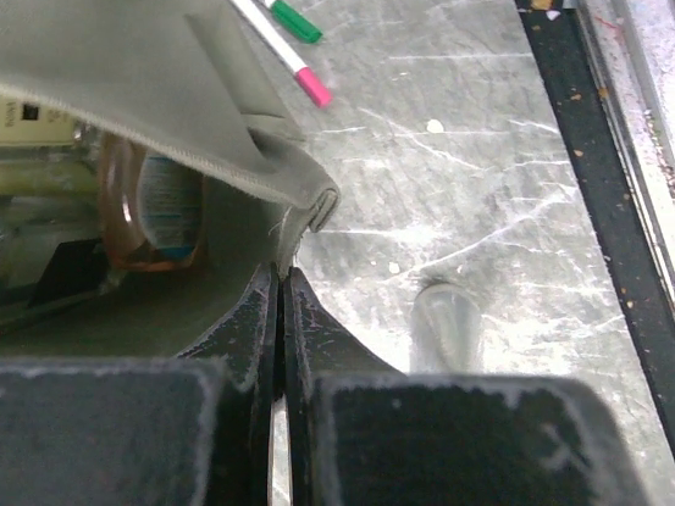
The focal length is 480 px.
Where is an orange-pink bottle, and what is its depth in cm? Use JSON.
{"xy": [149, 194], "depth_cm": 33.5}
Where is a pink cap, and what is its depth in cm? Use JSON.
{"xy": [306, 78], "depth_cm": 34.7}
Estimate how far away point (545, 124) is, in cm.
31.4
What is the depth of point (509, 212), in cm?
32.7
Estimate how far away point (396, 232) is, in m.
0.352
